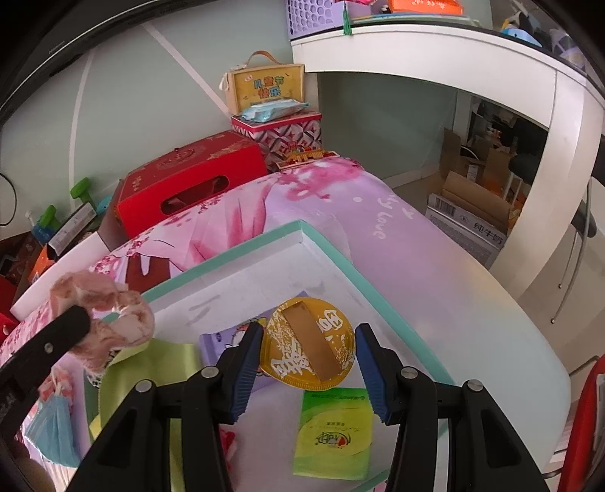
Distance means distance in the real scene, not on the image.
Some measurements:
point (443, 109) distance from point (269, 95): 113.8 cm
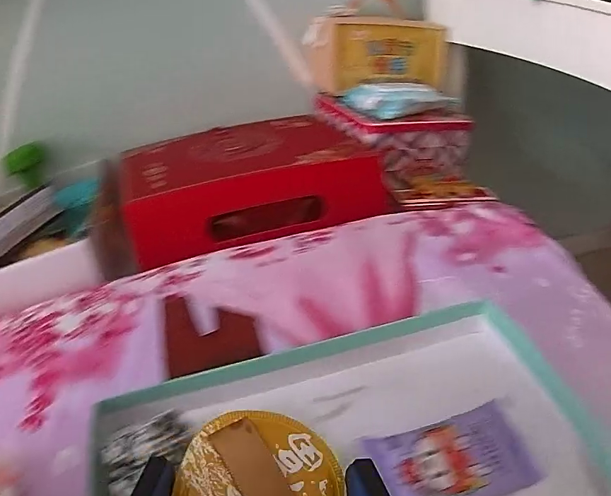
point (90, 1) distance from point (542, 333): 72.5 cm
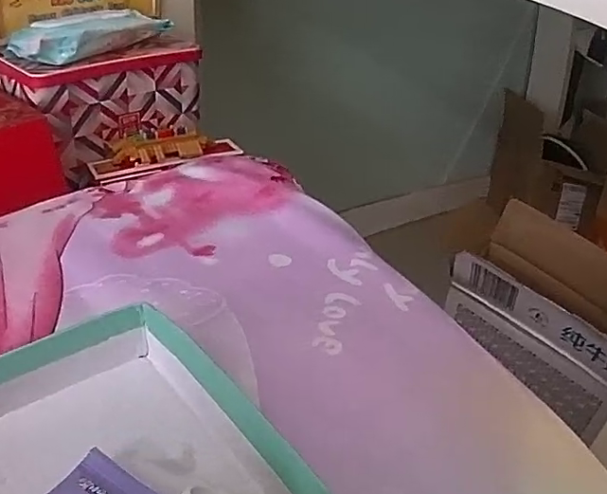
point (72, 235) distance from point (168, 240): 6.3 cm
